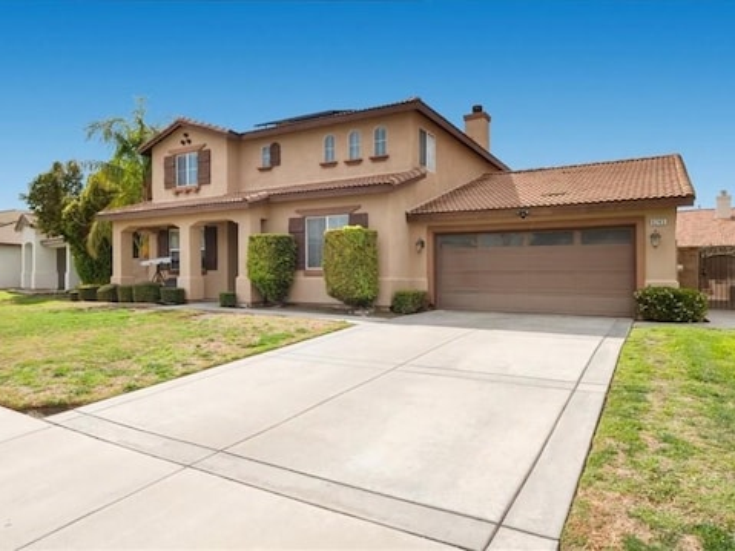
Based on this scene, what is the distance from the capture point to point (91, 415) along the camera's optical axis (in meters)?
5.39

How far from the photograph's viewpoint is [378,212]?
14.5 m

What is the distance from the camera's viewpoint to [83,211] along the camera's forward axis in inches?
926

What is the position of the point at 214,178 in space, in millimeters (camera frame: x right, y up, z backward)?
(-5975, 3775, -18617)

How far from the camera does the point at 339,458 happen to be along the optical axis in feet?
13.3

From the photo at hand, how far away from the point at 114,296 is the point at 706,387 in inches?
784

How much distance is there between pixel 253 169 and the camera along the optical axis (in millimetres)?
18411

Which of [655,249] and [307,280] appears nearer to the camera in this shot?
[655,249]

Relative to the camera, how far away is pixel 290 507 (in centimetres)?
325

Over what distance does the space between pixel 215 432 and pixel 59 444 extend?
1.44 meters

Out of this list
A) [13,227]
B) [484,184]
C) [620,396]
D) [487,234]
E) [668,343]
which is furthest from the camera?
[13,227]

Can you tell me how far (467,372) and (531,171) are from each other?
13208 mm

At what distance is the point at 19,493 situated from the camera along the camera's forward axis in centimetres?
354

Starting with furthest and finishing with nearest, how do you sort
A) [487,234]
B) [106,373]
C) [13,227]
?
[13,227]
[487,234]
[106,373]

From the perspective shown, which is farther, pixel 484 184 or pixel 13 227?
pixel 13 227

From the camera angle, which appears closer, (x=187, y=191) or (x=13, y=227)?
(x=187, y=191)

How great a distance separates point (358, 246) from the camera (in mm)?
13859

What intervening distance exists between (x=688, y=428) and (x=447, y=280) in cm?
1081

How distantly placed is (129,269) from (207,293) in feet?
15.2

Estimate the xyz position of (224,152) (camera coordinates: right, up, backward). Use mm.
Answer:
(-5464, 4711, -18303)

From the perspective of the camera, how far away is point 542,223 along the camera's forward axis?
536 inches

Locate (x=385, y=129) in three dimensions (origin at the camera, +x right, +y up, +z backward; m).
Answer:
(0.60, 4.77, -15.61)

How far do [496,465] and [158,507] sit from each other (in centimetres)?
252
